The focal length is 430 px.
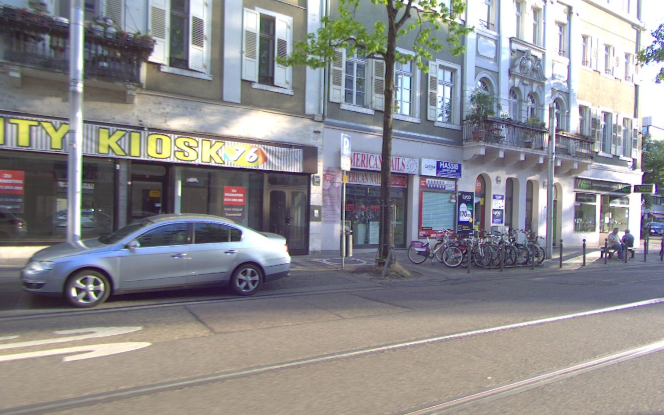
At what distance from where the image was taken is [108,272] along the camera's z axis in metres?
7.02

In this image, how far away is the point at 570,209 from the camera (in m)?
23.4

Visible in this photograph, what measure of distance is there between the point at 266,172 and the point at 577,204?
63.9 feet

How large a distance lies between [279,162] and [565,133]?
49.8ft

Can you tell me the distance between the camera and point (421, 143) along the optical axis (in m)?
17.5

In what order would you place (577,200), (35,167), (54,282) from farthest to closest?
(577,200)
(35,167)
(54,282)

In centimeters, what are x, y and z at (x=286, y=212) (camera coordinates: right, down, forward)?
(-151, 17, 1404)

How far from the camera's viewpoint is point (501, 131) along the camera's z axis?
20087 mm

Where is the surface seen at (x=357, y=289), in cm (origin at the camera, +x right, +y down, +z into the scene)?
(52, 161, 866)

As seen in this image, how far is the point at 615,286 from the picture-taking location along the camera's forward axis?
9.64 metres

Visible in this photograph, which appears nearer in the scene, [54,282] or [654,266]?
[54,282]

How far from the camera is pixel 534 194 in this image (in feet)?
71.2

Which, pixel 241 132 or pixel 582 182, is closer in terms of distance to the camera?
pixel 241 132

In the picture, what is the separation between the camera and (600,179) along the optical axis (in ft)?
81.4

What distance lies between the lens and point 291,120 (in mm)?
14196

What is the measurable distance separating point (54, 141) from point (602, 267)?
54.2 feet

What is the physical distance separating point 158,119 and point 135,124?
64 cm

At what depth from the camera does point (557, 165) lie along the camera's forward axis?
22.2m

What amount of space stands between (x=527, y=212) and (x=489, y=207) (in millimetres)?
3278

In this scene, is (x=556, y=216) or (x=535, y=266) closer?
(x=535, y=266)

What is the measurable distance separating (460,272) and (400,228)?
6089 millimetres

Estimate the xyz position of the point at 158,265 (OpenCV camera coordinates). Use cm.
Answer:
(-303, 98, 740)

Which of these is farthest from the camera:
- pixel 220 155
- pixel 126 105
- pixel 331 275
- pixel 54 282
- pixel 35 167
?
pixel 35 167
